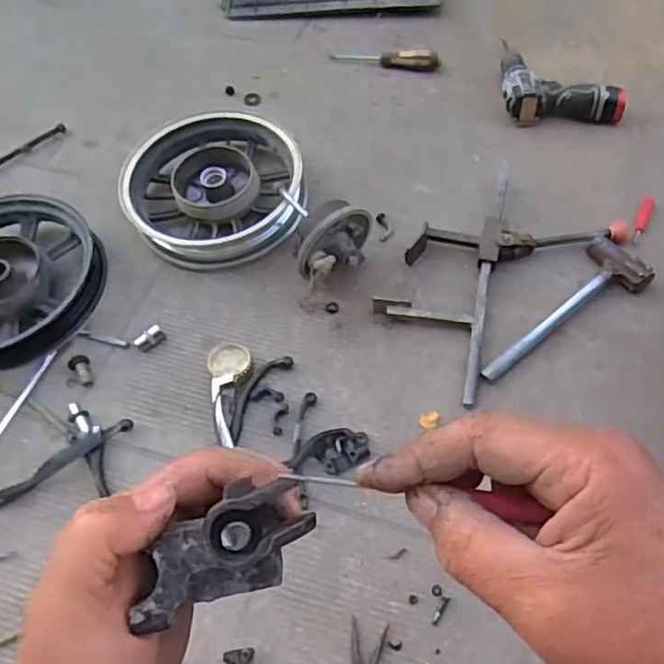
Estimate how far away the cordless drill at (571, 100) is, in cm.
109.0
